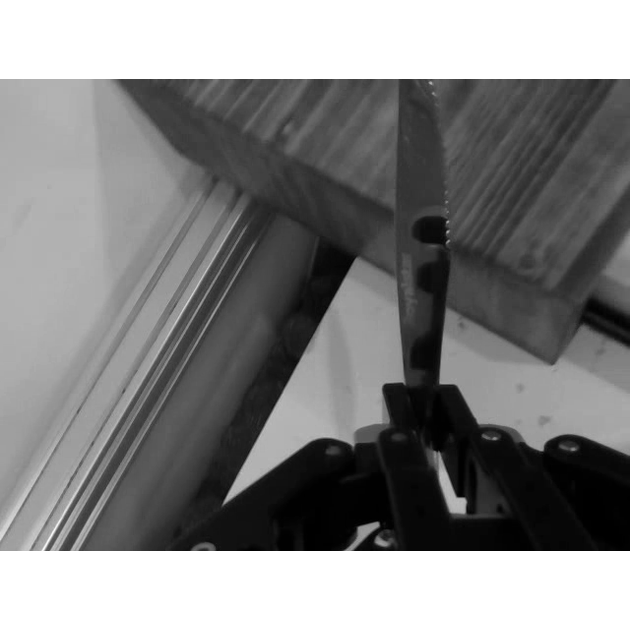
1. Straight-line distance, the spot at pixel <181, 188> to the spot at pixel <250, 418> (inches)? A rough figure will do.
11 in
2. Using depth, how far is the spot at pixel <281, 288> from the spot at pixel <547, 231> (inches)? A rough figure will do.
16 in
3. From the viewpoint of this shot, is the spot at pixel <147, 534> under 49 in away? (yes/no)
yes
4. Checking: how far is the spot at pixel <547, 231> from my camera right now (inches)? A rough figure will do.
13 in
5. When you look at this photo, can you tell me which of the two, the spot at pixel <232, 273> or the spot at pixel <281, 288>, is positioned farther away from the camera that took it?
the spot at pixel <281, 288>
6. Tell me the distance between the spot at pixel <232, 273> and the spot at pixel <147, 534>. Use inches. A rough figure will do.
14 in
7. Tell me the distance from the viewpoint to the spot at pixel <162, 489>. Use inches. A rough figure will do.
27 in
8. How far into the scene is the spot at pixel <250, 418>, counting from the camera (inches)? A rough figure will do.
28 in
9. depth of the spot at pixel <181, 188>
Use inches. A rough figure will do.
22 in
